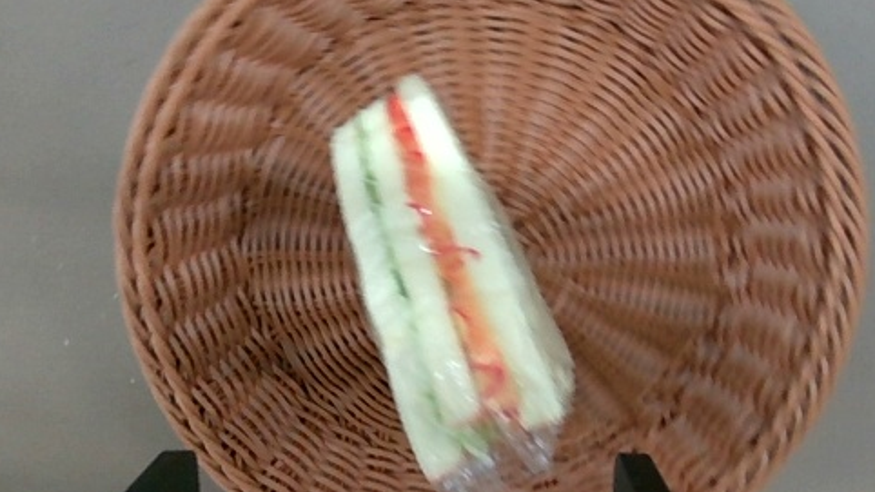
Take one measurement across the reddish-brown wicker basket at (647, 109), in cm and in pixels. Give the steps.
Physical size ≈ 28.6 cm
Opposite edges: (118, 233), (865, 233)
Size in pixels = 865 - 118 = 747 px
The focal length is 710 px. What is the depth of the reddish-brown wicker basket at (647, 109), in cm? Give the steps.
Distance = focal length × physical size / size in pixels = 710 × 28.6 / 747 = 27.2 cm
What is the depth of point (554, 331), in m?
0.26
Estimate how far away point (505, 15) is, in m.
0.29
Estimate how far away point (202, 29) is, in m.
0.26
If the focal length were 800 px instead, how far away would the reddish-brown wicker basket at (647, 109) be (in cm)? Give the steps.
Distance = focal length × physical size / size in pixels = 800 × 28.6 / 747 = 30.6 cm
